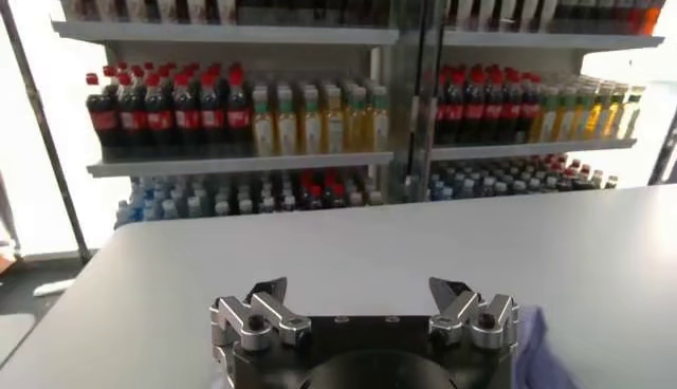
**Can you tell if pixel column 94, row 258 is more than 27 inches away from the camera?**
no

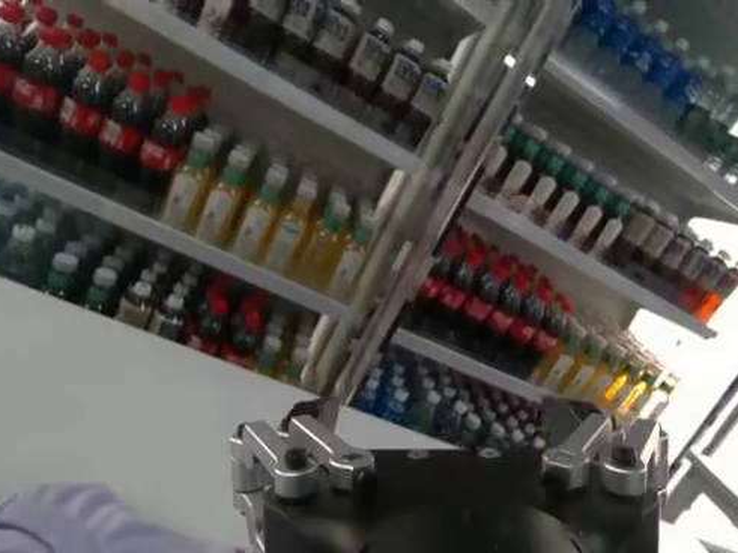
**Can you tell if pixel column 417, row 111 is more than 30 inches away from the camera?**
yes

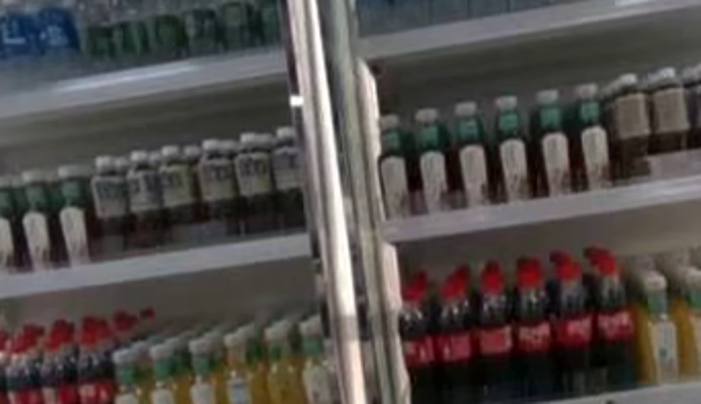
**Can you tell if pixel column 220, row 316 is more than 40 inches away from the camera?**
yes

